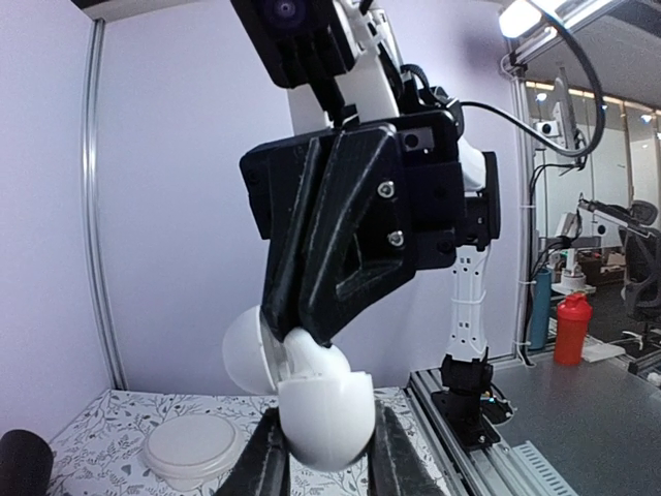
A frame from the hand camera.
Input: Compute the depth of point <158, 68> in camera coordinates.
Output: 69.1 centimeters or so.
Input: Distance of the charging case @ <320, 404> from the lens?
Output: About 7.2 centimeters.
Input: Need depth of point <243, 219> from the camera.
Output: It's about 73.3 centimeters away.
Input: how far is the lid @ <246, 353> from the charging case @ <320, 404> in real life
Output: Around 2.8 centimeters.
